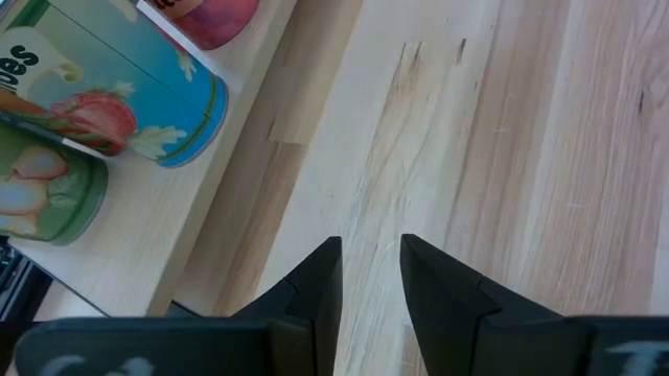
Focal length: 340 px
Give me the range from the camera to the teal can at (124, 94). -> 15.6 centimetres
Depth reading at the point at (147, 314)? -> 17.3 centimetres
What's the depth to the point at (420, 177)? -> 17.9 centimetres
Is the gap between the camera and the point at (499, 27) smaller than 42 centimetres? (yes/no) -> yes
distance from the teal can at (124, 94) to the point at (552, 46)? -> 21.1 centimetres
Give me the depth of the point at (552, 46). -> 17.1 centimetres
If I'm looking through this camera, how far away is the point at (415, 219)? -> 17.2 centimetres
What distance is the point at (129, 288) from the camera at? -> 18.3 centimetres
